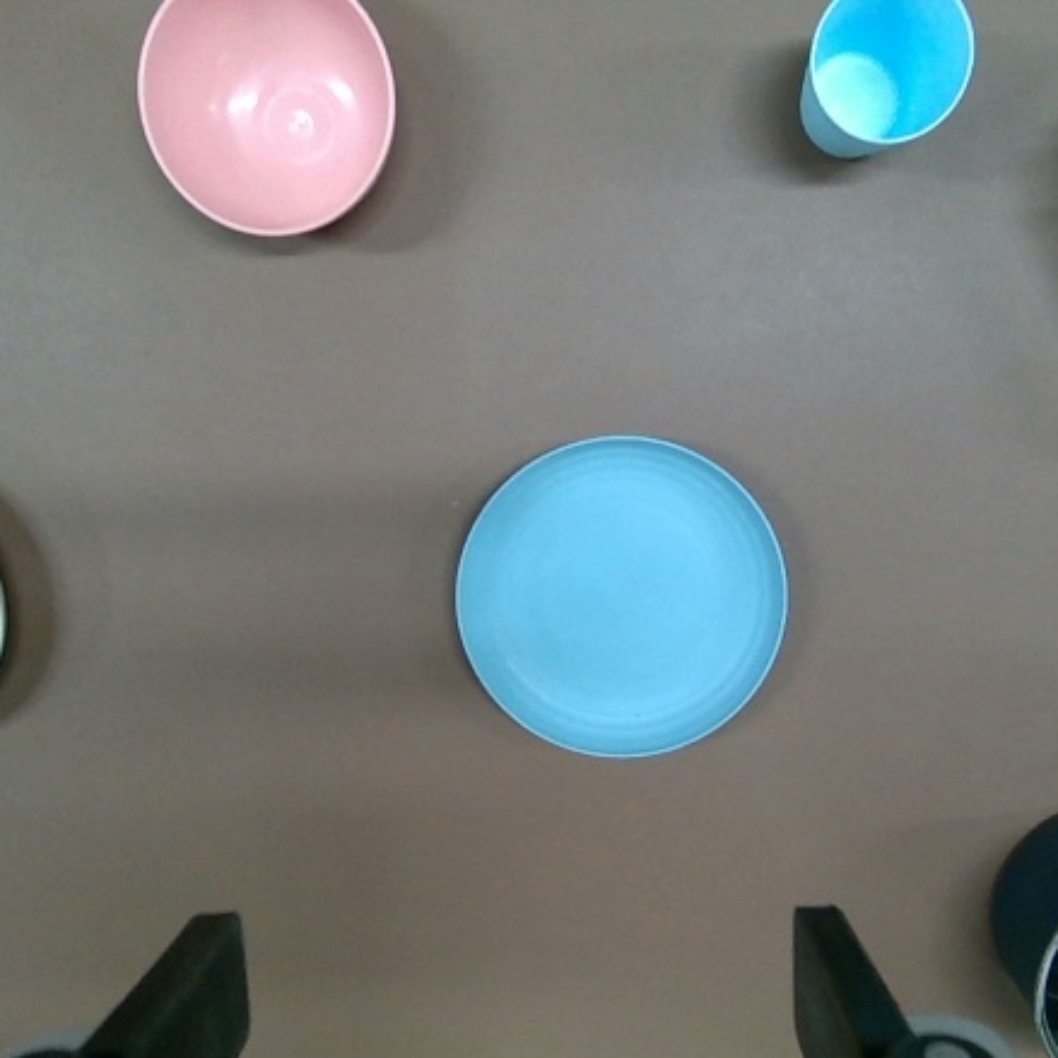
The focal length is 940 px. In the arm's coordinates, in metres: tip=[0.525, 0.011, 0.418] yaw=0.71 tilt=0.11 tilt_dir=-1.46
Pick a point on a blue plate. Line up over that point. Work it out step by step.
Blue plate: at (622, 577)
Where the gripper would land: (602, 537)
Offset right in the picture: about 0.013 m
Offset up in the picture: about -0.025 m
Picture right, in the arm's axes = (cos(yaw), sin(yaw)) = (cos(0.71), sin(0.71)) = (0.758, 0.652)
Picture up, in the arm's axes = (-sin(yaw), cos(yaw)) = (-0.652, 0.758)
Move = offset right * picture right + offset up * picture up = 0.013 * (0.758, 0.652) + (-0.025) * (-0.652, 0.758) = (0.026, -0.010) m
New position = tip + move = (0.525, 0.011) + (0.026, -0.010) = (0.551, 0.001) m
Distance to move = sqrt(0.026^2 + (-0.010)^2) = 0.028 m
Lined up before moving (within 0.02 m)? 0.028 >= 0.02, so no
